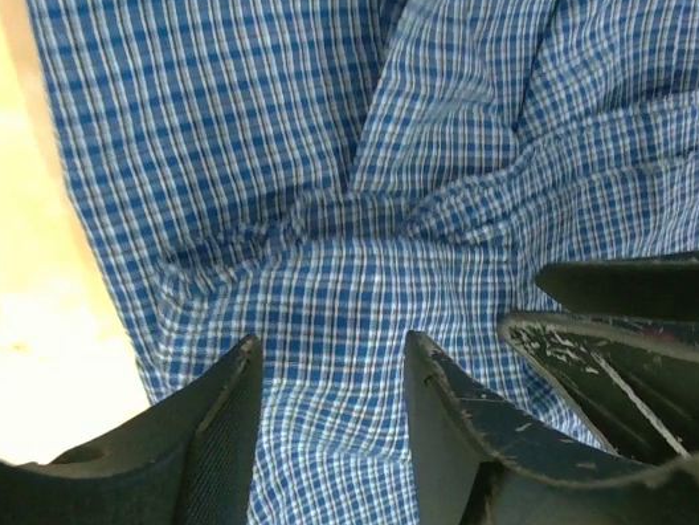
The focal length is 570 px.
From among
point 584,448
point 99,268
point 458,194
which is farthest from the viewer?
point 458,194

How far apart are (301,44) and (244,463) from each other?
0.479 feet

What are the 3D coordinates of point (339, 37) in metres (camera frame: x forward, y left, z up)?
(0.206, 0.004, 0.081)

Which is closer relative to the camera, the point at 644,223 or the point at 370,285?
the point at 370,285

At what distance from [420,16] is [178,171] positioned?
0.096 metres

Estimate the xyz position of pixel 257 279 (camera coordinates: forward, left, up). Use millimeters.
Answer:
(186, 30, -5)

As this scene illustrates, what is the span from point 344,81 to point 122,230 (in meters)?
0.094

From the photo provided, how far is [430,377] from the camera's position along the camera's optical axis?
11.0cm

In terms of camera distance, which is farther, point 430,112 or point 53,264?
point 430,112

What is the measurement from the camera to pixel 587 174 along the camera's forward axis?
10.15 inches

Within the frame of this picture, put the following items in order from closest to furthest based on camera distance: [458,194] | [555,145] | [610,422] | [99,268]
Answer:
1. [99,268]
2. [610,422]
3. [458,194]
4. [555,145]

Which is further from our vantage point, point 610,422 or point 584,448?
point 610,422

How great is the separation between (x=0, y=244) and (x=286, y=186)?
9.4cm

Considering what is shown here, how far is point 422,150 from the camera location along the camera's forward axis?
8.48 inches

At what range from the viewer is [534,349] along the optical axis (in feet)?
0.695

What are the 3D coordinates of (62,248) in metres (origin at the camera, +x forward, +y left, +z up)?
(0.186, 0.095, 0.005)

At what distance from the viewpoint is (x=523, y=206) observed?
0.243 metres

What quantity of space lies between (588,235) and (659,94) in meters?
0.071

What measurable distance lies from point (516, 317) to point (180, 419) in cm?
15.4

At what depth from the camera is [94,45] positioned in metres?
0.169

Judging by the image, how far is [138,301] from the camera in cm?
18.6

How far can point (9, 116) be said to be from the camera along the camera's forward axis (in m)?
0.170

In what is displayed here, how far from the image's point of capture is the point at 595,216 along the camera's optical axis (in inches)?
10.29
